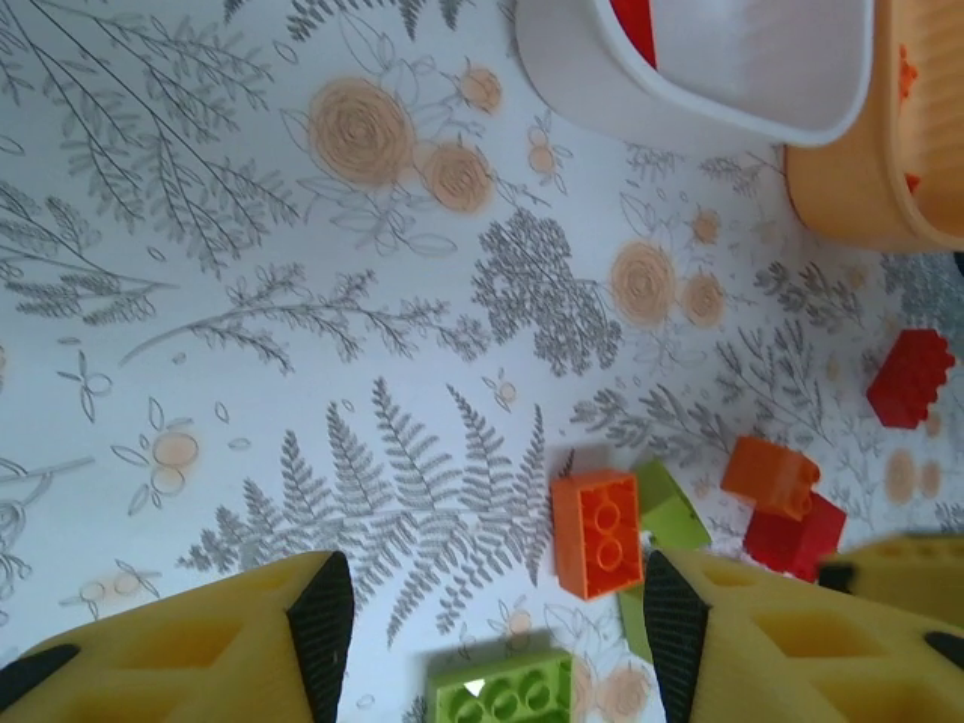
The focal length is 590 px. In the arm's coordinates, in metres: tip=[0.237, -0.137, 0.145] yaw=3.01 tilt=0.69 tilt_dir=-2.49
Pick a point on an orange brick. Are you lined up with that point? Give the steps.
Orange brick: at (595, 530)
Going straight down, the gripper lands at: (308, 467)
Gap right in the picture ~ 0.114 m
Gap up in the picture ~ -0.035 m
Picture right, in the arm's axes = (cos(yaw), sin(yaw)) = (cos(3.01), sin(3.01)) = (-0.991, 0.131)
Picture up, in the arm's axes = (-sin(yaw), cos(yaw)) = (-0.131, -0.991)
Move = gap right * picture right + gap up * picture up = 0.114 * (-0.991, 0.131) + (-0.035) * (-0.131, -0.991) = (-0.108, 0.050) m
Goal = tip + move = (0.237, -0.137) + (-0.108, 0.050) = (0.129, -0.087) m
Length of the move = sqrt((-0.108)**2 + 0.050**2) = 0.119 m
Lined up (within 0.02 m)? 0.119 >= 0.02, so no
